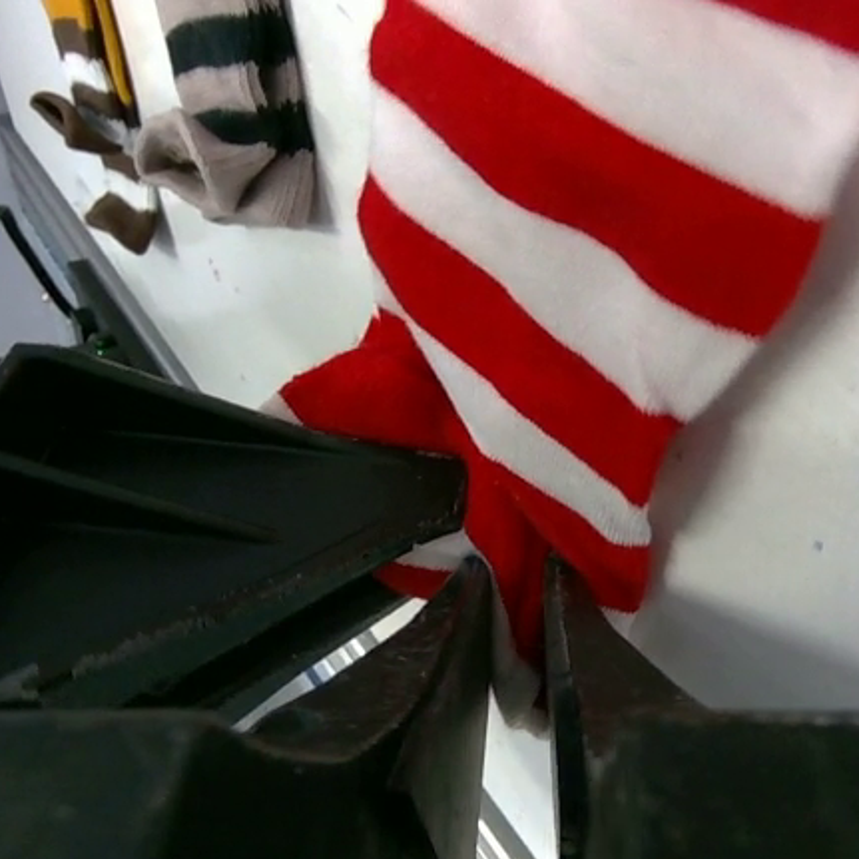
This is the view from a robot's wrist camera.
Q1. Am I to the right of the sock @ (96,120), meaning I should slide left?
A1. yes

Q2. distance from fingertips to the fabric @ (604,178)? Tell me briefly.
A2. Straight-line range from the fingertips to the fabric @ (604,178): 7.9 cm.

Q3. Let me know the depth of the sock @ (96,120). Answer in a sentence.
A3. In this image, the depth of the sock @ (96,120) is roughly 29.4 cm.

